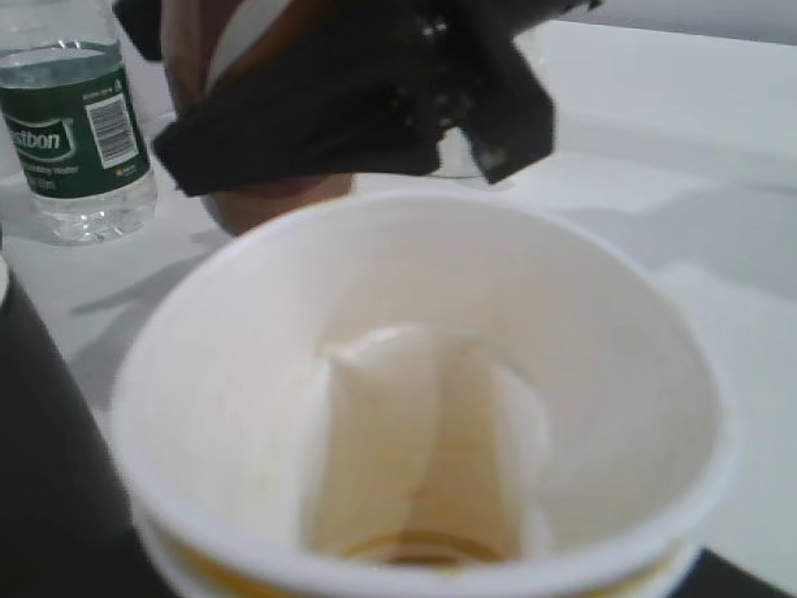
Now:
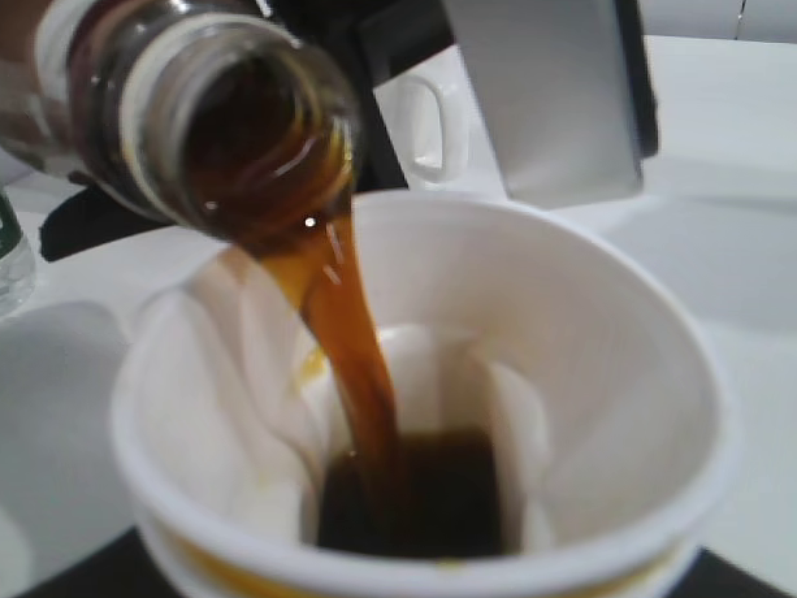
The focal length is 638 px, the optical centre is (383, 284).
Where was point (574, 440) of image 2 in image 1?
moved
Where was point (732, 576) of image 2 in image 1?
on the gripper
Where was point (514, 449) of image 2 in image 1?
moved
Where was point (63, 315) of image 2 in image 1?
[177, 238]
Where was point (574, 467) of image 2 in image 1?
moved
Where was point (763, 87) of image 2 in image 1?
out of view
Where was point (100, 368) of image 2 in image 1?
hidden
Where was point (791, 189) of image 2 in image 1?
out of view
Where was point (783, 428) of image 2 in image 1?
out of view
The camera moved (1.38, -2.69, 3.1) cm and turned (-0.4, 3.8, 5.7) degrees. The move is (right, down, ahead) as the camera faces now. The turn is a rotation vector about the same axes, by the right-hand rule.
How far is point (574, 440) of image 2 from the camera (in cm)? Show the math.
In image 1: it moved, so can't triangulate
Depth by eye ≈ 9.3 cm
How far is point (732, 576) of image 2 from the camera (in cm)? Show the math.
In image 1: it moves with the camera, so can't triangulate
Depth by eye ≈ 6.8 cm
